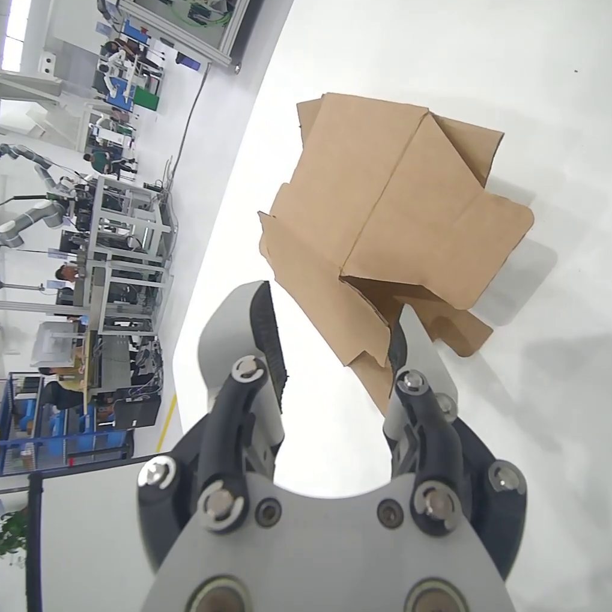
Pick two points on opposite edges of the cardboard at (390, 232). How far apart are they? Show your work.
Real size ≈ 14.1 cm
Edges: (345, 364), (432, 113)
Apparent size = √((432 - 345)² + (364 - 113)²) = 266 px
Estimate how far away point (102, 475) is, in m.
0.600
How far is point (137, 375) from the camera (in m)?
3.553
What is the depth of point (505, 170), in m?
0.134
